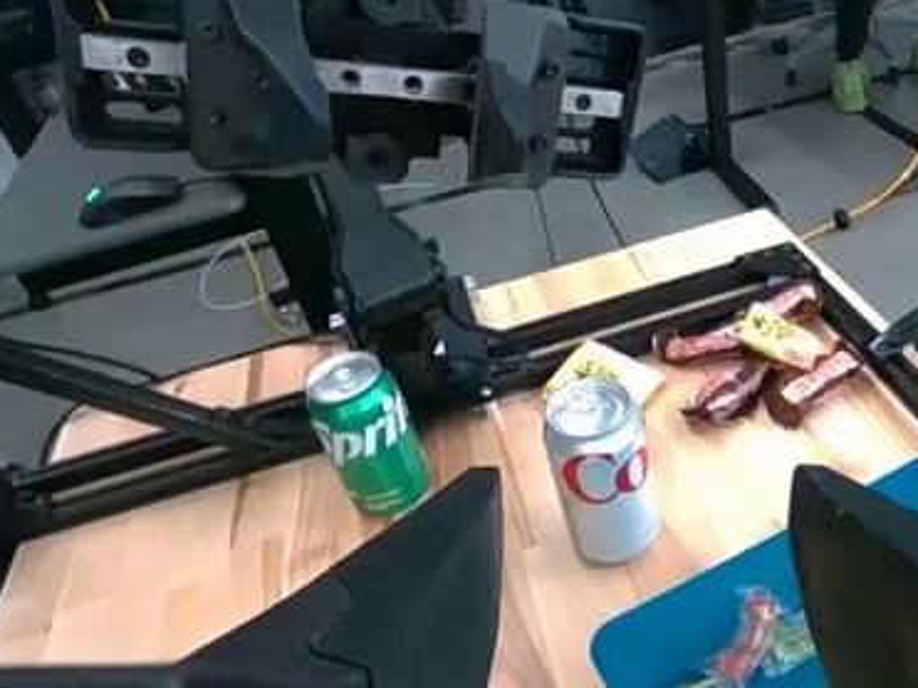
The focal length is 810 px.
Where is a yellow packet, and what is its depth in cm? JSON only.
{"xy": [597, 360], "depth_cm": 71.1}
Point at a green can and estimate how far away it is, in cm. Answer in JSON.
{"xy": [355, 397], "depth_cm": 55.4}
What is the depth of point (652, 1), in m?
3.54
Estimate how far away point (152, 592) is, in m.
0.60
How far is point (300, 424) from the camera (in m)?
0.71
